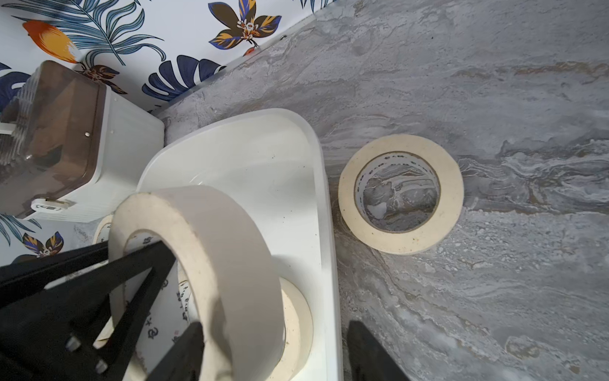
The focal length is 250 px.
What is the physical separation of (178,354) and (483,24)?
40.0 cm

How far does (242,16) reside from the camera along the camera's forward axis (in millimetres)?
443

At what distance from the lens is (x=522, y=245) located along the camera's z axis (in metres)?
0.24

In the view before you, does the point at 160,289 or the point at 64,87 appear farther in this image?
the point at 64,87

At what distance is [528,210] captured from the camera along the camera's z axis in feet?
0.82

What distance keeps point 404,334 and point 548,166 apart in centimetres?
19.7

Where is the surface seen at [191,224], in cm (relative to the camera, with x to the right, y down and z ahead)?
(-4.9, 1.4, 10.3)

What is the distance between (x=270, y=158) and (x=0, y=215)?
2.543 feet

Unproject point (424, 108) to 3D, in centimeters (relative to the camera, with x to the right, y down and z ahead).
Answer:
(13.8, -8.9, 30.9)

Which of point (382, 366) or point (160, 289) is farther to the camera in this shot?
point (160, 289)

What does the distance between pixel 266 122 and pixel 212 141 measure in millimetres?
115

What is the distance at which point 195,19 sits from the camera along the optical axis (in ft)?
1.44

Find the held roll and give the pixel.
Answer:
[226,255]

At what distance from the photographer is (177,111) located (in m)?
0.53

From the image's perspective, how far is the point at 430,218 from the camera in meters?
0.25

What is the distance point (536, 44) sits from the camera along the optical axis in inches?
11.00

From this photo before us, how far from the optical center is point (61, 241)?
0.67 m

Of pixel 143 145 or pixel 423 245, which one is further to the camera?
pixel 143 145
